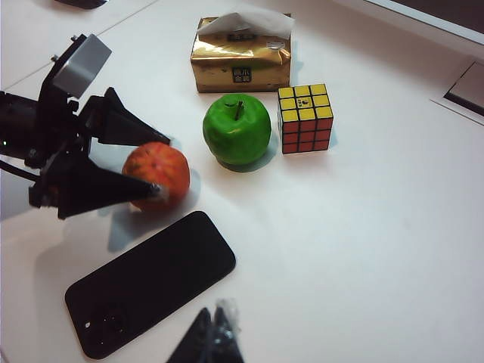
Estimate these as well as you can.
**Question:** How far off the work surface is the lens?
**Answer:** ~34.6 cm

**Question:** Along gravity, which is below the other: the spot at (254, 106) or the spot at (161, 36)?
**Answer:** The spot at (161, 36)

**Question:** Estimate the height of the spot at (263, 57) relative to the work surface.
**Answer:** ~5.6 cm

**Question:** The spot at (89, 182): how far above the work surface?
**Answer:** ~10.4 cm

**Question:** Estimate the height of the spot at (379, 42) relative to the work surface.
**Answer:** ~0.0 cm

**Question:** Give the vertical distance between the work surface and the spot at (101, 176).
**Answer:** ~10.6 cm

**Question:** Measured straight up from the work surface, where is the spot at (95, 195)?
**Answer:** ~9.0 cm

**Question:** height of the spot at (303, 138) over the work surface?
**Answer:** ~2.5 cm

